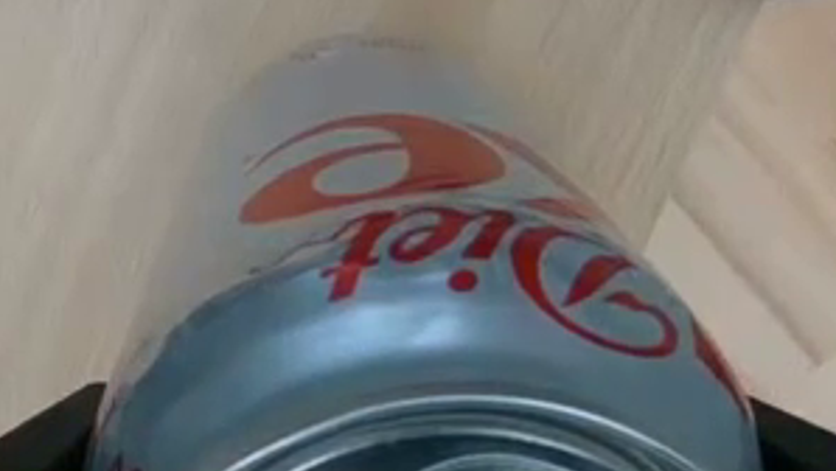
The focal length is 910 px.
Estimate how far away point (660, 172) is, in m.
0.180
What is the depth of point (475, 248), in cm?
8.1
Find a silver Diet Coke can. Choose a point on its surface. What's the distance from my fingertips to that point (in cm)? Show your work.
Where the fingertips would meet: at (414, 416), depth ≈ 10.9 cm
Silver Diet Coke can: at (450, 312), depth ≈ 7.6 cm
Ahead = object depth − fingertip depth = 7.6 − 10.9 = -3.3 cm
Right of the fingertips ≈ 0.0 cm
Down from the fingertips ≈ -1.4 cm
Total distance = √(ahead² + right² + down²) = √((-3.3)² + 0.0² + (-1.4)²) = 3.6 cm
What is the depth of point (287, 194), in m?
0.101
